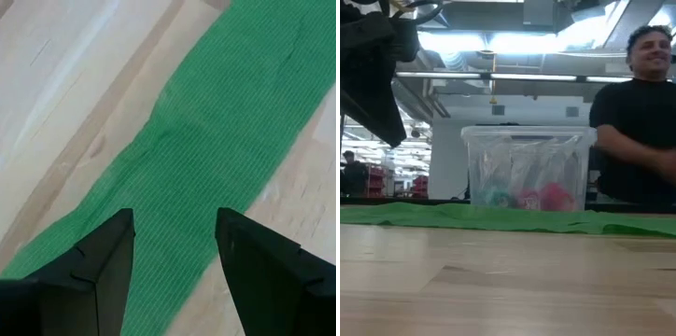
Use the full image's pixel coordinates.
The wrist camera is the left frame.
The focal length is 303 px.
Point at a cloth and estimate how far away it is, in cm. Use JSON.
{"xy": [229, 121], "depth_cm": 21.9}
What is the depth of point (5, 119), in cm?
21.5
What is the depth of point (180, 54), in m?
0.232
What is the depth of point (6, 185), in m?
0.203
